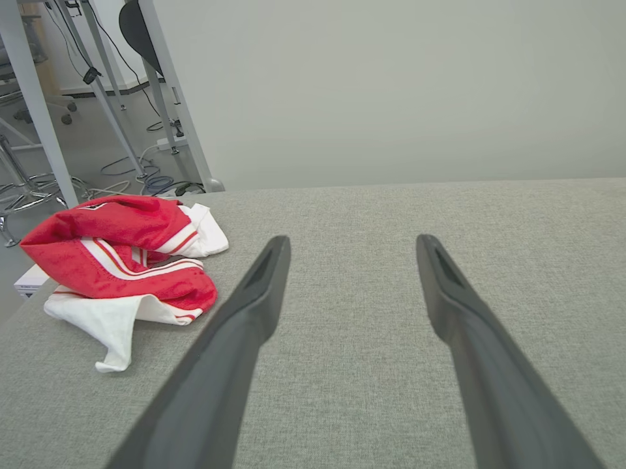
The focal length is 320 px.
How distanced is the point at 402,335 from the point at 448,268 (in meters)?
0.18

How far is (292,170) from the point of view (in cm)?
73.1

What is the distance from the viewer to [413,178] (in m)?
0.68

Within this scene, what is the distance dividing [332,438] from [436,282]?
17.2cm

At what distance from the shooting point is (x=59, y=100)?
229.8 cm

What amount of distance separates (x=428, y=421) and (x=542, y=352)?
0.331 feet

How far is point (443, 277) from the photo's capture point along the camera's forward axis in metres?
0.08

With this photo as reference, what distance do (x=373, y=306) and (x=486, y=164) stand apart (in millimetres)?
515

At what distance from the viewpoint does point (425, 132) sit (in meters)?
0.61

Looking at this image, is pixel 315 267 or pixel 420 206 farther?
pixel 420 206

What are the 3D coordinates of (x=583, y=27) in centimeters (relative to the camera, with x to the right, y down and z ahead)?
(43.9, -33.7, 45.2)

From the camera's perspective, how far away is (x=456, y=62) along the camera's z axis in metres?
0.53

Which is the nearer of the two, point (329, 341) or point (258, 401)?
point (258, 401)

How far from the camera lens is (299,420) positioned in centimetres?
21.6

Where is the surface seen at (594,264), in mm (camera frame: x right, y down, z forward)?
(266, 29, 274)

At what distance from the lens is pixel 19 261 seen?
3.489ft

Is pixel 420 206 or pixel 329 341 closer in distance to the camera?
pixel 329 341
